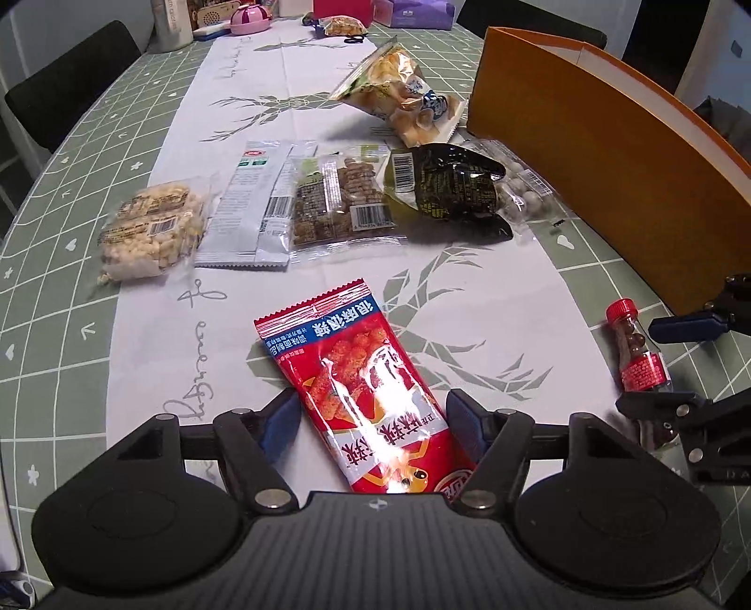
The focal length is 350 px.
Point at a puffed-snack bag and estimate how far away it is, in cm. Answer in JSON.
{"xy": [404, 94], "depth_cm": 24.7}
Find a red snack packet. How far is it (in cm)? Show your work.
Pixel: (357, 371)
Edges: (318, 430), (416, 370)
Size in the image = sqrt((416 - 318)^2 + (430 - 370)^2) = 115 px
Actual size: about 5.3 cm
Depth = focal length * actual size / size in the image = 350 * 5.3 / 115 = 16.1 cm
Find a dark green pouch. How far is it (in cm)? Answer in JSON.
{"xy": [446, 188], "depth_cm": 22.0}
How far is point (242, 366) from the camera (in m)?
0.169
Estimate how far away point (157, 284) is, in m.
0.191
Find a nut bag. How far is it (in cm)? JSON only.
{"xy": [150, 230], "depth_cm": 18.5}
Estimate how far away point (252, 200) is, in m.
0.217
